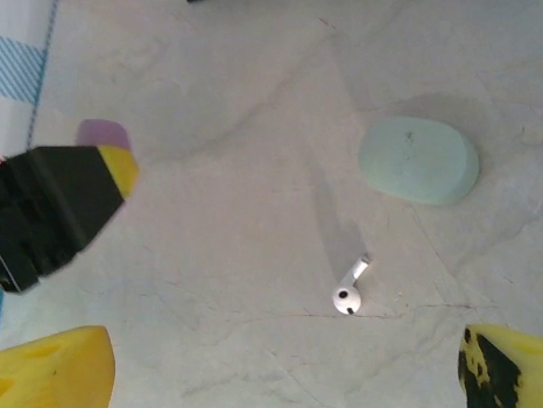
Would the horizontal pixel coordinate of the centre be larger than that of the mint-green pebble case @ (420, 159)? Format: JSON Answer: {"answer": "no"}
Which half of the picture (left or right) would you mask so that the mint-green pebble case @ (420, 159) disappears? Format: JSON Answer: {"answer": "right"}
